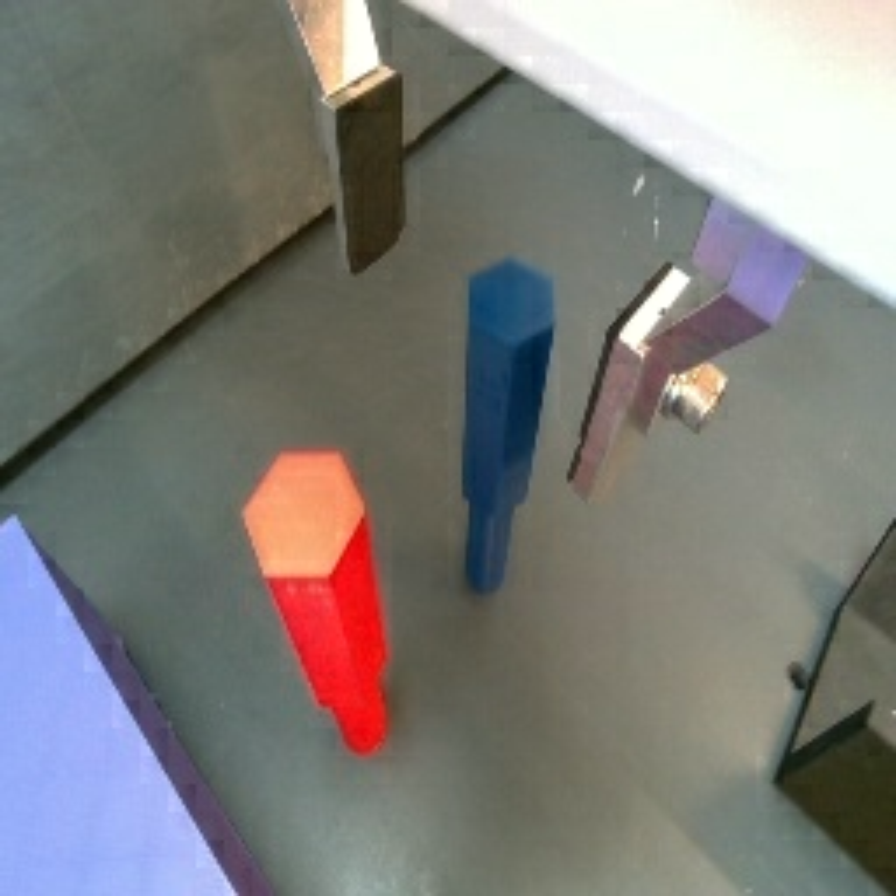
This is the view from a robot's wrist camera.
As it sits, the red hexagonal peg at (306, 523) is 100 mm tall.
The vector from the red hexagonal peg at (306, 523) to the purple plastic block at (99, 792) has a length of 74 mm.
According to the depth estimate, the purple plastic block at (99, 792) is 122 mm from the camera.
